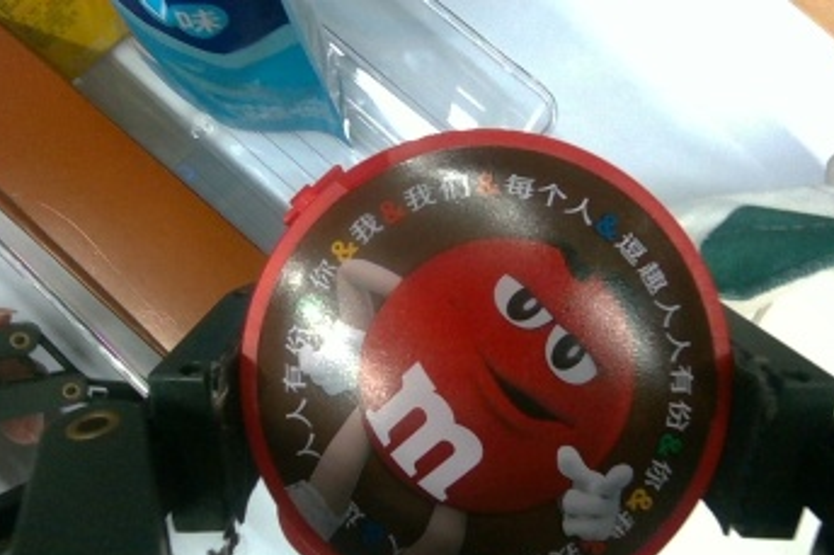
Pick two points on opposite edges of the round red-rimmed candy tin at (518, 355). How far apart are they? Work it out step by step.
Actual span ≈ 6.8 cm
Edge pixels: (243, 355), (728, 355)
Span in the image = 728 - 243 = 485 px
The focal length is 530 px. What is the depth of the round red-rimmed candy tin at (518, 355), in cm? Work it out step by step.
Distance = focal length · actual span / span in the image = 530 · 6.8 / 485 = 7.4 cm
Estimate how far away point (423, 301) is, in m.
0.074
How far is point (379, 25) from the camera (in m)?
0.257
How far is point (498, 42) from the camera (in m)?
0.257
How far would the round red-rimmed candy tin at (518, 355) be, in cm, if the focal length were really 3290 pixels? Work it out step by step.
Distance = focal length · actual span / span in the image = 3290 · 6.8 / 485 = 46.1 cm
